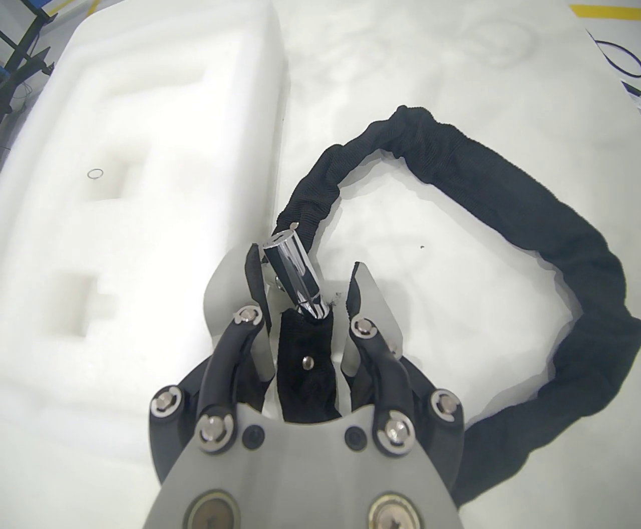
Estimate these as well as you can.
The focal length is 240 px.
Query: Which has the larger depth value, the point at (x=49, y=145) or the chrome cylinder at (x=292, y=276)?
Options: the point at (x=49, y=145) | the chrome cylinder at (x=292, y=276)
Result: the point at (x=49, y=145)
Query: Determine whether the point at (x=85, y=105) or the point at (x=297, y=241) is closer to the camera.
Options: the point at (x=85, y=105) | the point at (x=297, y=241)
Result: the point at (x=297, y=241)
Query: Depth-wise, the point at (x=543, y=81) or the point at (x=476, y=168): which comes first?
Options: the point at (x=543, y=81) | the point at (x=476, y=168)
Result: the point at (x=476, y=168)
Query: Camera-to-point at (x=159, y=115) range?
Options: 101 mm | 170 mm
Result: 170 mm
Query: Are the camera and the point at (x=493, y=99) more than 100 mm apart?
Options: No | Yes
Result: Yes
